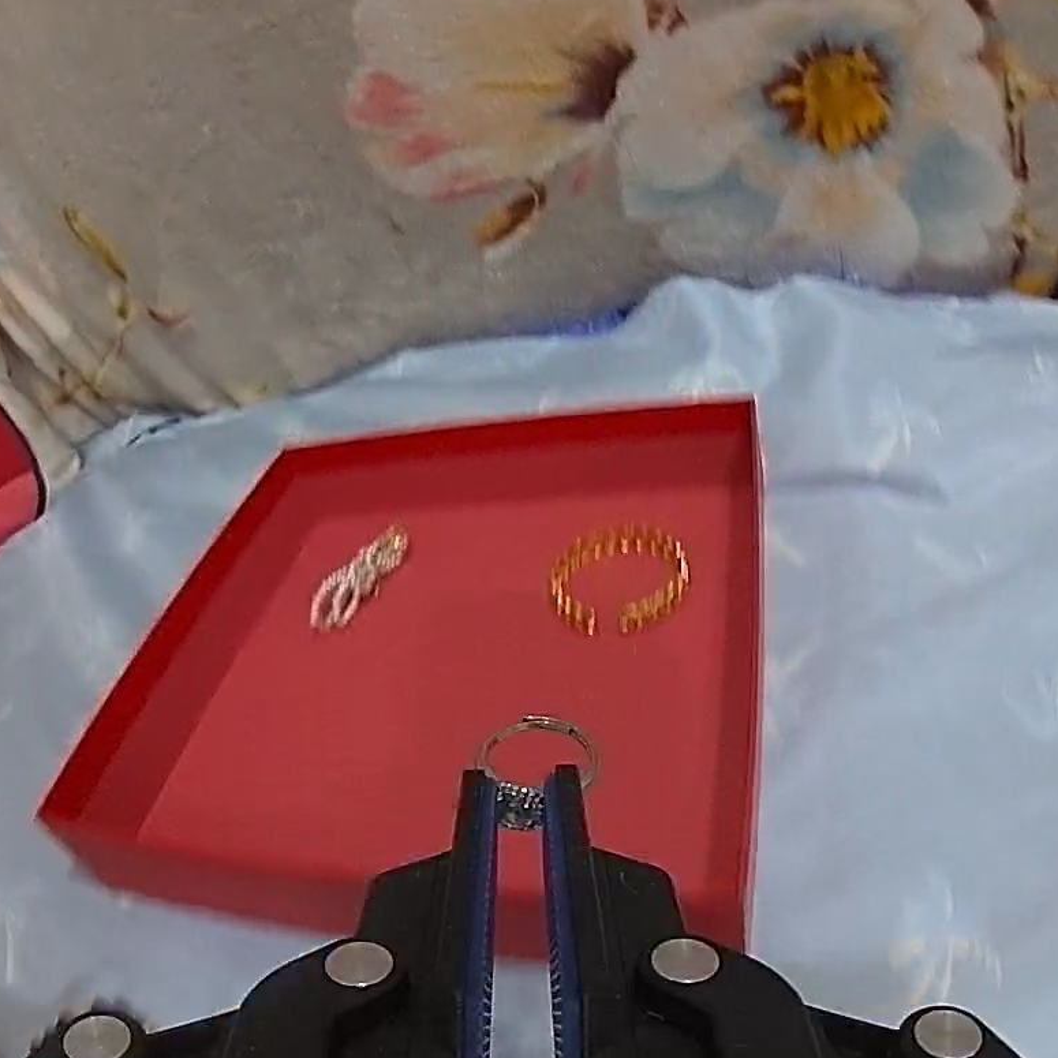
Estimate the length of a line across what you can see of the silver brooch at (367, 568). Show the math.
True span ~ 6.6 cm
Edges: (311, 627), (405, 529)
Apparent span = sqrt((405 - 311)**2 + (627 - 529)**2) = 136 px
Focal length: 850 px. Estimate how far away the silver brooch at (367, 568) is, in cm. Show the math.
Distance = focal length * true span / apparent span = 850 * 6.6 / 136 = 41.2 cm
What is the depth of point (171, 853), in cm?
23.8
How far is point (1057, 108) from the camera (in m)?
0.327
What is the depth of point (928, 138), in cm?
36.8
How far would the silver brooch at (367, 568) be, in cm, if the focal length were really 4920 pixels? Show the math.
Distance = focal length * true span / apparent span = 4920 * 6.6 / 136 = 238.8 cm
